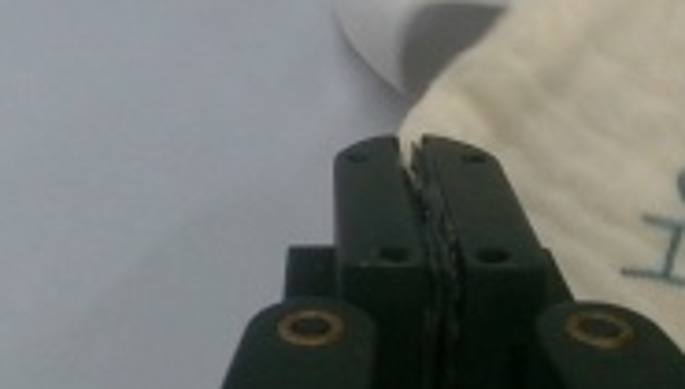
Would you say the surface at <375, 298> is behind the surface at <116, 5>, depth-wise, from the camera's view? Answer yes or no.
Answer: no
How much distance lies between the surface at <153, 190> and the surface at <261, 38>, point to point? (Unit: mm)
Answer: 34
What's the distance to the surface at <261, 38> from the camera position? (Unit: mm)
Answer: 147
